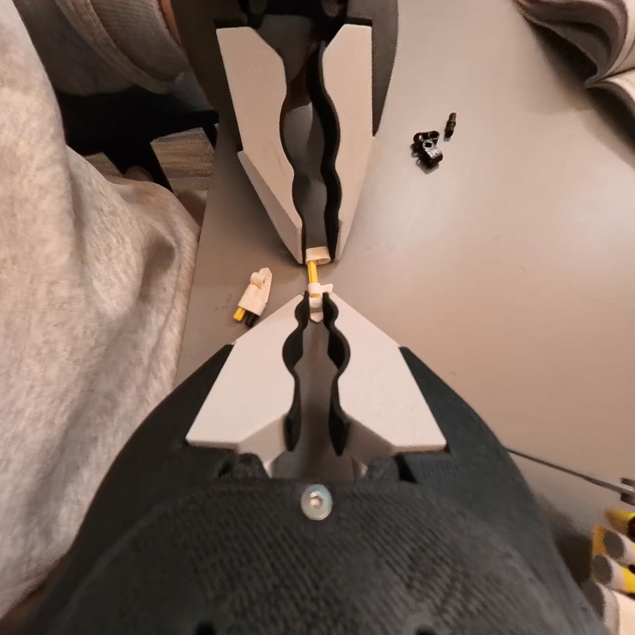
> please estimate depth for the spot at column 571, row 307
About 14.3 cm from the camera.
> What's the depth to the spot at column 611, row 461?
It's 12.2 cm away.
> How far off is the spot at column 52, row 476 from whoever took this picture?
12.0 cm from the camera.
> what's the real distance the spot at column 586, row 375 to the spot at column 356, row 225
The distance is about 14.5 cm.
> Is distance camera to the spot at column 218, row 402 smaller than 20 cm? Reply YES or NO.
YES
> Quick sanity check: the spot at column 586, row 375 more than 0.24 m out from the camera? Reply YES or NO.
NO
